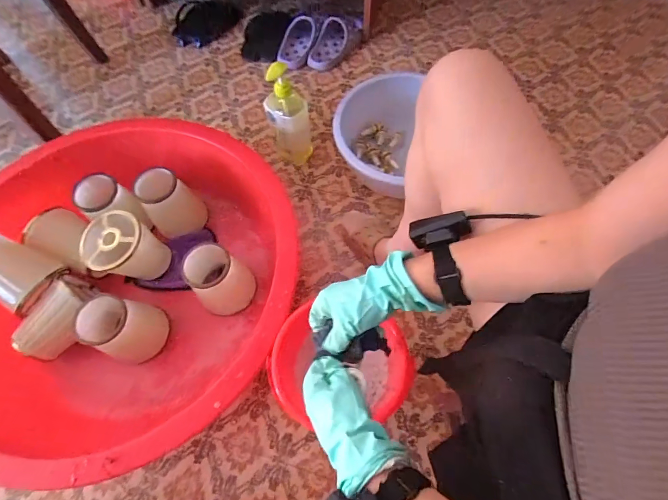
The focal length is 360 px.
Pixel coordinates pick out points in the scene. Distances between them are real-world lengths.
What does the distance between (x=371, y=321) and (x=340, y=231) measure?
45.7cm

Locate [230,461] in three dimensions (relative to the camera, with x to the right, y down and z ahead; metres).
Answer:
(-0.197, 0.403, 0.678)

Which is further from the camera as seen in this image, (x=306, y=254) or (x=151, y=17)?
(x=151, y=17)

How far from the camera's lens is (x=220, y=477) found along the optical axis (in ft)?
2.196

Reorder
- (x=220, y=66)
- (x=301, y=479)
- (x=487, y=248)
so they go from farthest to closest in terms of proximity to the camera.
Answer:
(x=220, y=66) → (x=301, y=479) → (x=487, y=248)

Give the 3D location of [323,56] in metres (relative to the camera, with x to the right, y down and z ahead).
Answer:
(-0.035, -0.641, 1.179)

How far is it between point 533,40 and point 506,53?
11.9 cm

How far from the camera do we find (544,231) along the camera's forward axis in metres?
0.353

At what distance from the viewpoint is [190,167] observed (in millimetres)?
850

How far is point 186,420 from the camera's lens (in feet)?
1.771

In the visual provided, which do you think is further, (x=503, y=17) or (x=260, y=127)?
(x=503, y=17)

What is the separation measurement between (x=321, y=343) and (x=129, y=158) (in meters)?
0.698

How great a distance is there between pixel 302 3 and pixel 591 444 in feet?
4.819

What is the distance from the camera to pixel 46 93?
1142 millimetres

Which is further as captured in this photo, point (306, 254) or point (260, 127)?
point (260, 127)

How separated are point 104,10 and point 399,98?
1274 millimetres

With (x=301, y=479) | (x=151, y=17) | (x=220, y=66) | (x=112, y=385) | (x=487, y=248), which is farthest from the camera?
(x=151, y=17)

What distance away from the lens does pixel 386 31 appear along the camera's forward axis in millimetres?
1250

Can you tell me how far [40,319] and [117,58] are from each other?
97.6 cm

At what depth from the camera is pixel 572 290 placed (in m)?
0.347

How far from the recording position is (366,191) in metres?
0.931

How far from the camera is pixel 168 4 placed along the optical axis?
1.483 metres

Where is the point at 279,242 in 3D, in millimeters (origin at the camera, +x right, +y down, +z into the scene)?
(-104, -15, 685)
